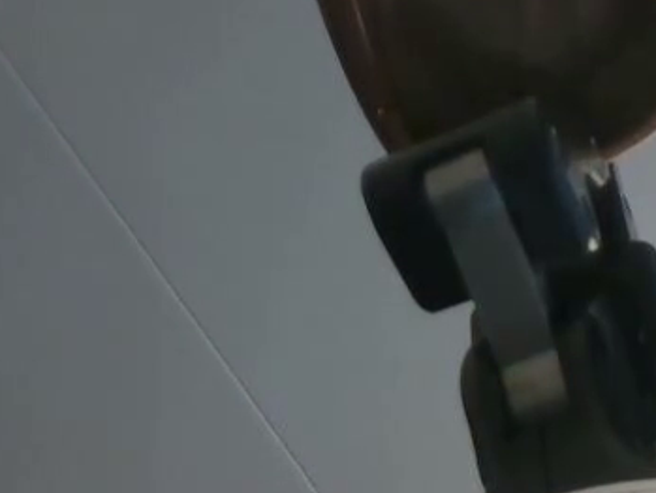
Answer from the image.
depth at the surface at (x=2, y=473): 1.42 m
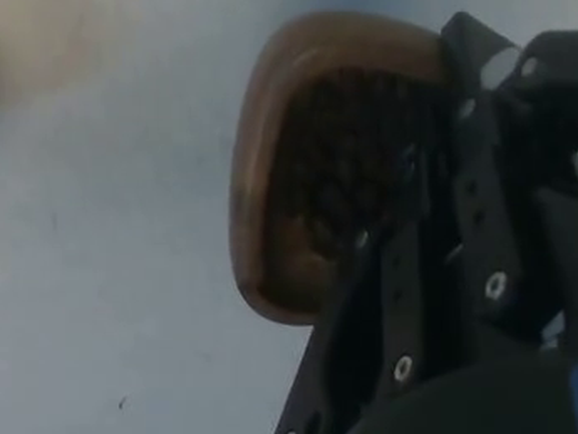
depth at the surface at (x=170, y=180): 0.44 m
